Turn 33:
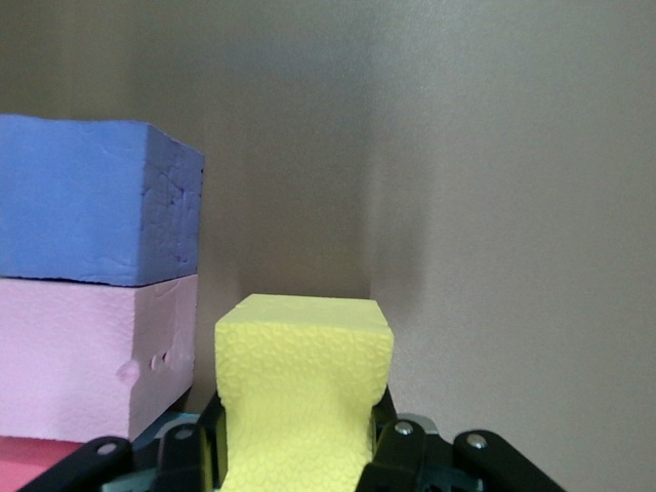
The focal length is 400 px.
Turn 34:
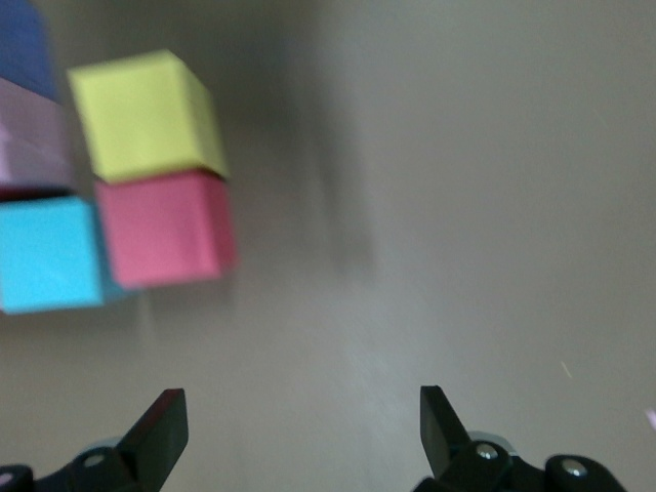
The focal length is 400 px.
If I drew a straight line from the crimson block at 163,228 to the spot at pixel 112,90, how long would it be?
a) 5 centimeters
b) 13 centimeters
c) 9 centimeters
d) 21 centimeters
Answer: c
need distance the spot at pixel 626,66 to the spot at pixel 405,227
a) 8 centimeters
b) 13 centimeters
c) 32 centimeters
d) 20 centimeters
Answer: d
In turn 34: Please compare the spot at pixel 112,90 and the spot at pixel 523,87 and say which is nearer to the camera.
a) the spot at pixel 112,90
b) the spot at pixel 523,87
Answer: a
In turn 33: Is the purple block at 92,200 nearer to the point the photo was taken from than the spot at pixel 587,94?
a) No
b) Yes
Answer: b
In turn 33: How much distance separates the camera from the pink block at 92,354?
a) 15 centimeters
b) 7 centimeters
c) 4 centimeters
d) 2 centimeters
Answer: a
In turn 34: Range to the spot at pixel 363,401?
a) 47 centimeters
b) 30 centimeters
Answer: b
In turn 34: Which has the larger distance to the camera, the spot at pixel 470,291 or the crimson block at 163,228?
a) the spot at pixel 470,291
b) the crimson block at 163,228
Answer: a
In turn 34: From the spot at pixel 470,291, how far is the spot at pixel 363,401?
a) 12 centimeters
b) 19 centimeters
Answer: a
